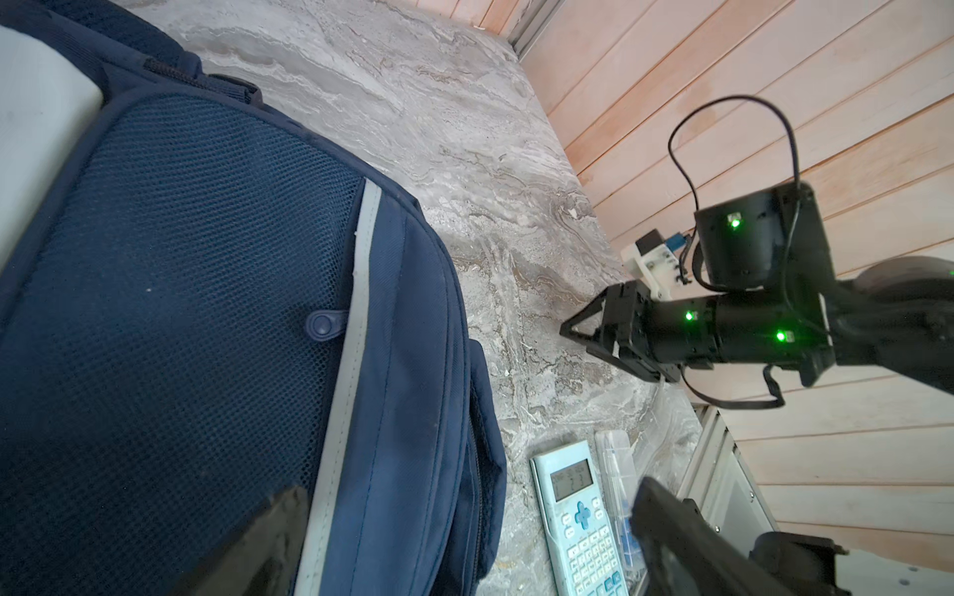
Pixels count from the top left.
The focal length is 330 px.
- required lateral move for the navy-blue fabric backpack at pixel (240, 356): left
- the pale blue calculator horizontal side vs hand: right
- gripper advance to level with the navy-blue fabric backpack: 2.0 in
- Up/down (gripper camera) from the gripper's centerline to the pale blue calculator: down
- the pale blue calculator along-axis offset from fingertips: 4.7 in
